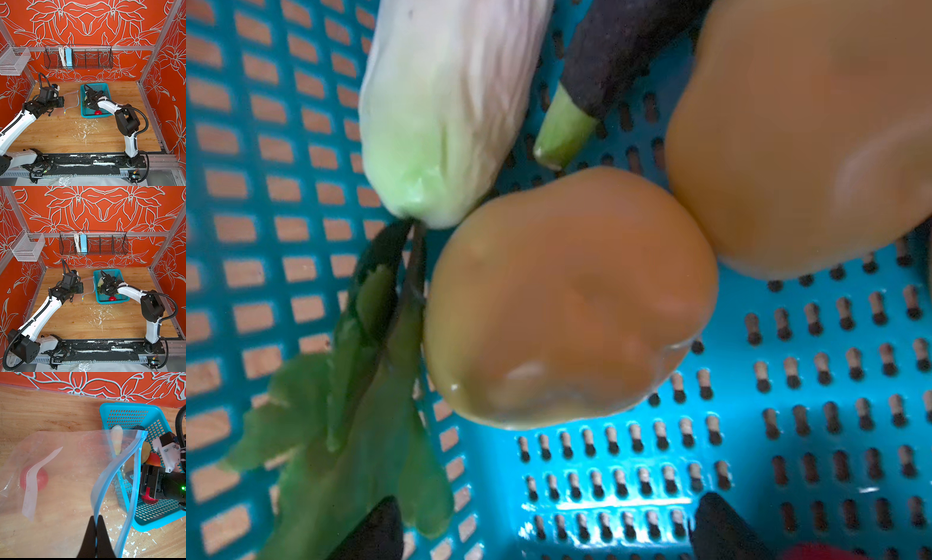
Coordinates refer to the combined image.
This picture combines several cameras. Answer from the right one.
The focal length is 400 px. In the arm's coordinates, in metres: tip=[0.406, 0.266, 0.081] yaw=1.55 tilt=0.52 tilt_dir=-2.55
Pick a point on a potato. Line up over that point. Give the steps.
Potato: at (568, 299)
Where the gripper would land: (597, 419)
Error right in the image ≈ 0.003 m
Error up in the image ≈ 0.047 m
Image right, in the arm's axes = (cos(yaw), sin(yaw)) = (cos(1.55), sin(1.55)) = (0.021, 1.000)
Image up, in the arm's axes = (-sin(yaw), cos(yaw)) = (-1.000, 0.021)
Move = error right × image right + error up × image up = 0.003 × (0.021, 1.000) + 0.047 × (-1.000, 0.021) = (-0.047, 0.004) m
Target = tip + move = (0.406, 0.266) + (-0.047, 0.004) = (0.359, 0.270) m
Length of the move = √((-0.047)² + 0.004²) = 0.047 m
Lined up to begin with (within 0.02 m)? 0.047 ≥ 0.02, so no
